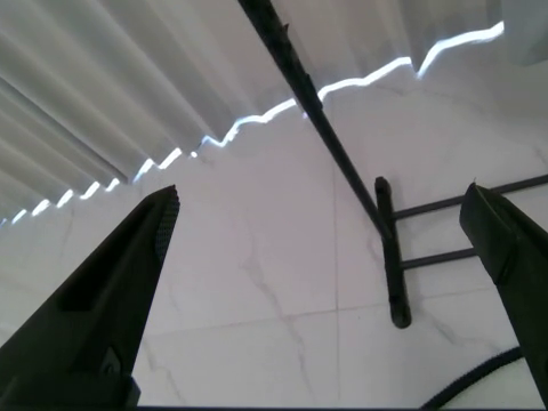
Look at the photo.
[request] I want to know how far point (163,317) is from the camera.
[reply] 1131 mm
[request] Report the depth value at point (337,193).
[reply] 1085 mm
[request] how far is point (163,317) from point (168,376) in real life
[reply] 183 mm
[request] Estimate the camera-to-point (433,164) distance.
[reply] 976 mm
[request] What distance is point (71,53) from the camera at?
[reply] 1263 mm
